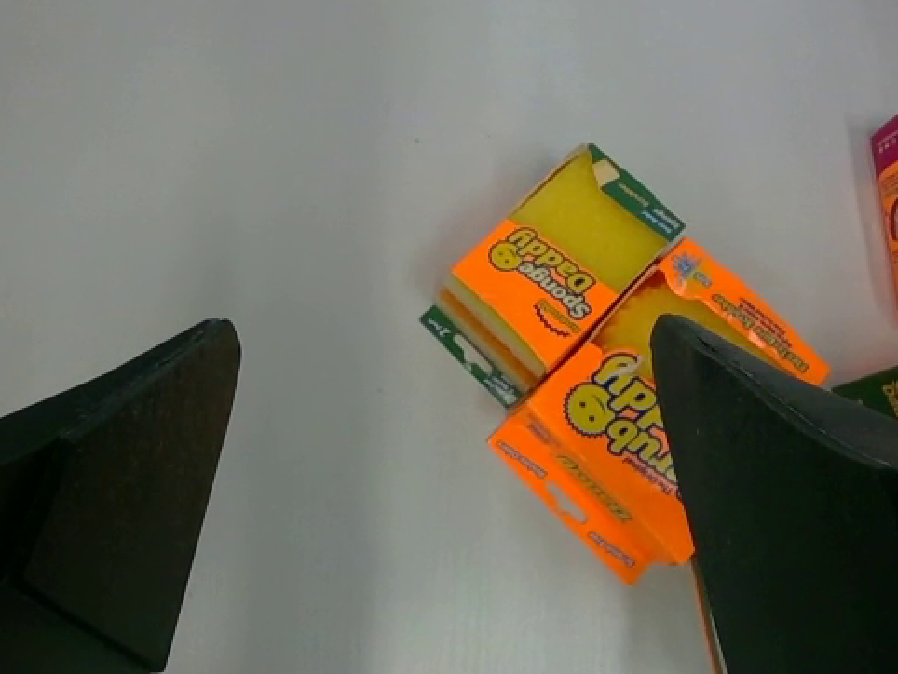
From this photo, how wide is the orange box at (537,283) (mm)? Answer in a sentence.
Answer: The estimated width of the orange box at (537,283) is 69 millimetres.
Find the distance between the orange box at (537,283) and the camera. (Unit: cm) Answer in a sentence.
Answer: From where the picture was taken, the orange box at (537,283) is about 37 centimetres away.
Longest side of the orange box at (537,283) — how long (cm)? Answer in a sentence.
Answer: Along its longest axis, the orange box at (537,283) measures 14 centimetres.
